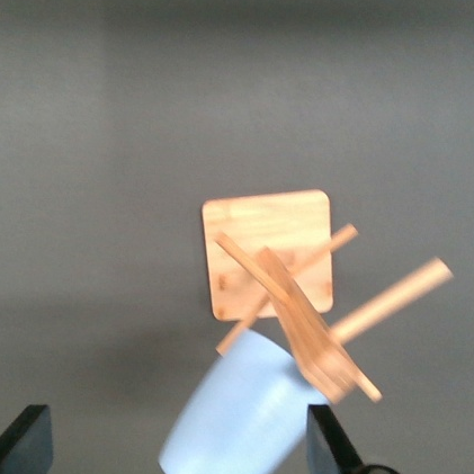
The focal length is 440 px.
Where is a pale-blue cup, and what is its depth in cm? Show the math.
Pixel: (242, 421)
Endpoints: (196, 389), (280, 462)
Size in pixels = √((280 - 196)² + (462 - 389)²) = 111 px
Physical size ≈ 7.1 cm
Distance from the camera = focal length × physical size / size in pixels = 440 × 7.1 / 111 = 28.1 cm
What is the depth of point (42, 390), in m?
0.63
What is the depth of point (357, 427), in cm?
63.6
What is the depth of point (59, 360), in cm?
62.1
